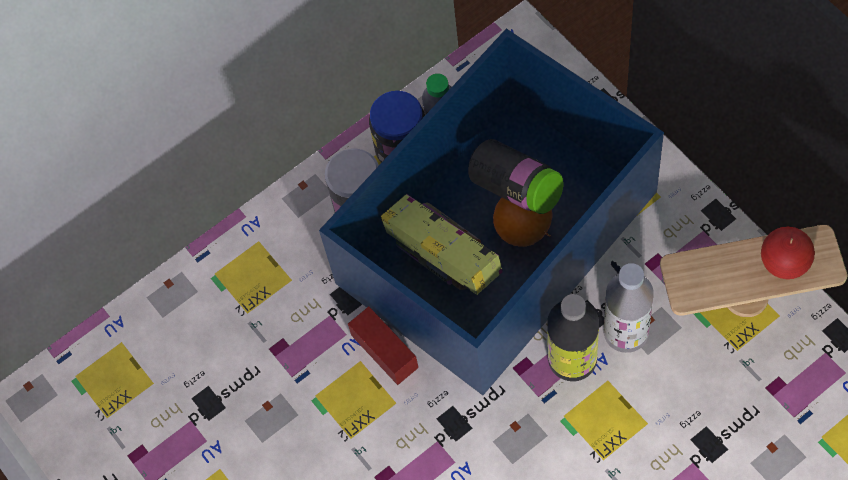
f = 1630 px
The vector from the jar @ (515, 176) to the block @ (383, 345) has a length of 0.28 m.
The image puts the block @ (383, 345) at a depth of 2.13 m.
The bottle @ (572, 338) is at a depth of 2.01 m.
